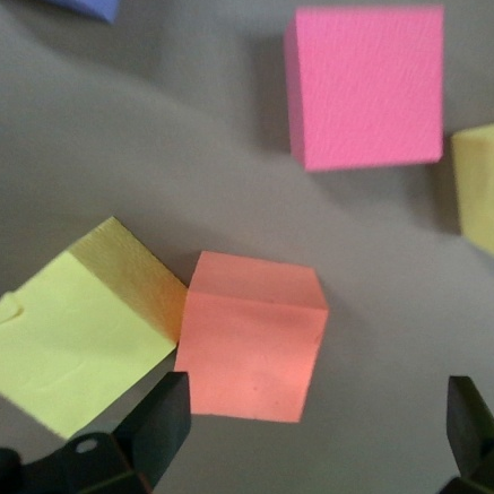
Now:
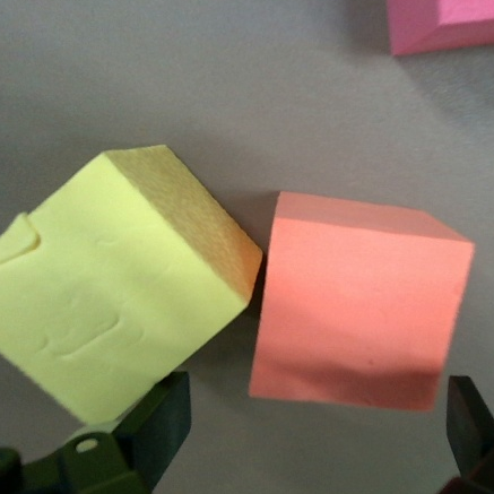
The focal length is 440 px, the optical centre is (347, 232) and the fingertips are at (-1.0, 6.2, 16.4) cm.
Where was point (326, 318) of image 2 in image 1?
[223, 357]
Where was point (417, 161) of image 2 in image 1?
[309, 231]
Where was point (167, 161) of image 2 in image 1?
[115, 233]
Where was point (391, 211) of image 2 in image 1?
[285, 271]
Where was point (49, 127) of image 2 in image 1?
[22, 202]
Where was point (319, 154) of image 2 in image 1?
[234, 223]
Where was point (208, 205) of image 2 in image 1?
[148, 265]
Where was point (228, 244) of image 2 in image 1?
[164, 297]
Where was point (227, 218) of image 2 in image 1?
[164, 271]
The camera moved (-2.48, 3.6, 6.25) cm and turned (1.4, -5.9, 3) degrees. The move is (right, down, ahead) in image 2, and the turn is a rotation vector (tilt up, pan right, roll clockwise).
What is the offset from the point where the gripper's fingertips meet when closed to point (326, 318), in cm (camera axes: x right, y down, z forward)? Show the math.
Same point in image 1: (223, 357)
Lens distortion: small
Corrected for the turn = (223, 357) rotated by (-1.4, 5.9, -3) degrees = (277, 371)
Shift in y = 371 − 318 = 53 px
Pixels from centre = 371 − 232 = 139 px
Depth = (focal length × move down − pixels from centre × move ahead) ÷ shift = (440 × 3.6 − 139 × 6.25) ÷ 53 = (1584 − 868.75) ÷ 53 = 715.25 ÷ 53 = 13.5 cm
Right of the camera = (x − centre x) × depth ÷ focal length = (326 − 347) × 13.5 ÷ 440 = -0.6 cm
Down from the camera = (y − centre y) × depth ÷ focal length = (318 − 232) × 13.5 ÷ 440 = 2.6 cm
From the fingertips = (right, down, depth) − fingertips = (-0.6, 2.6, 13.5) − (-1.0, 6.2, 16.4) = (0.4, -3.6, -2.9) cm
Would the fingertips close on that exact spot? no
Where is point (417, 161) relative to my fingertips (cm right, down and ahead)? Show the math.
Same point in image 1: (309, 231)
Lens distortion: small
Corrected for the turn = (309, 231) rotated by (-1.4, 5.9, -3) degrees = (355, 243)
Shift in y = 243 − 161 = 82 px
Pixels from centre = 243 − 232 = 11 px
Depth = (focal length × move down − pixels from centre × move ahead) ÷ shift = (440 × 3.6 − 11 × 6.25) ÷ 82 = (1584 − 68.75) ÷ 82 = 1515.25 ÷ 82 = 18.5 cm
Right of the camera = (x − centre x) × depth ÷ focal length = (417 − 347) × 18.5 ÷ 440 = 2.9 cm
Down from the camera = (y − centre y) × depth ÷ focal length = (161 − 232) × 18.5 ÷ 440 = -3.0 cm
From the fingertips = (right, down, depth) − fingertips = (2.9, -3.0, 18.5) − (-1.0, 6.2, 16.4) = (3.9, -9.2, 2.1) cm
Would the fingertips close on that exact spot? no
